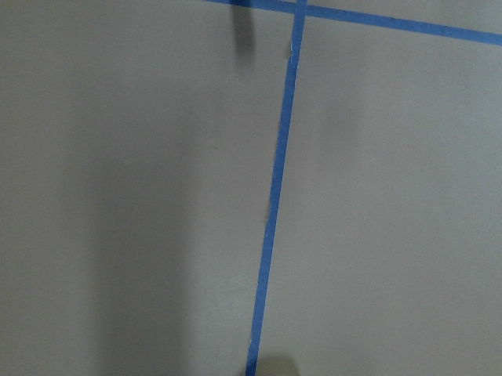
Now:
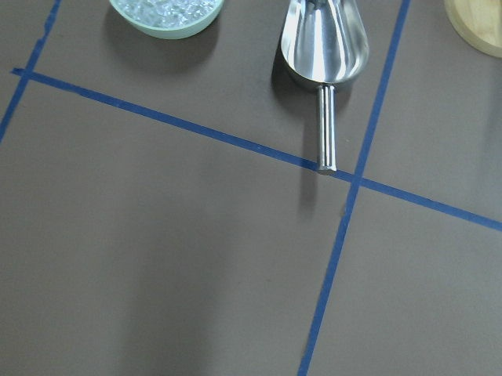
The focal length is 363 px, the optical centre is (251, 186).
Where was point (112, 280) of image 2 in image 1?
[36, 177]
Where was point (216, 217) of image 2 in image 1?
[140, 84]
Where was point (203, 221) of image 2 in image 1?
[125, 92]
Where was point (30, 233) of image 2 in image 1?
out of view
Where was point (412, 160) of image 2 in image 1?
out of view
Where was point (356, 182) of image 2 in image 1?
[300, 11]
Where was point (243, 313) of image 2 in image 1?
[192, 188]
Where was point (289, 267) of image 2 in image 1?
[236, 128]
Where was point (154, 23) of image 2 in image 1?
out of view
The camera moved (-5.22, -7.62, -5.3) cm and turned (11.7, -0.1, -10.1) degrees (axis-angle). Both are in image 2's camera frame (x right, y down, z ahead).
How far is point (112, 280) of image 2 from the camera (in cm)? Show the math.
Same point in image 1: (36, 177)
Lens distortion: small
With the camera's turn undone = (36, 177) rotated by (-11.7, 0.1, 10.1) degrees = (34, 213)
Shift in x = 34 - 112 = -78 px
Pixels from centre = 34 - 251 = -217 px
Depth = (focal length · move right - pixels from centre · move ahead) / shift = (363 · (-5.22) - (-217) · (-5.3)) / (-78) = (-1894.86 - 1150.1) / (-78) = -3044.96 / (-78) = 39.0 cm
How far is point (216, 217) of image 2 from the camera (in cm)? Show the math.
Same point in image 1: (140, 84)
Lens distortion: small
With the camera's turn undone = (140, 84) rotated by (-11.7, 0.1, 10.1) degrees = (158, 143)
Shift in y = 143 - 217 = -74 px
Pixels from centre = 143 - 186 = -43 px
Depth = (focal length · move down - pixels from centre · move ahead) / shift = (363 · (-7.62) - (-43) · (-5.3)) / (-74) = (-2766.06 - 227.9) / (-74) = -2993.96 / (-74) = 40.5 cm
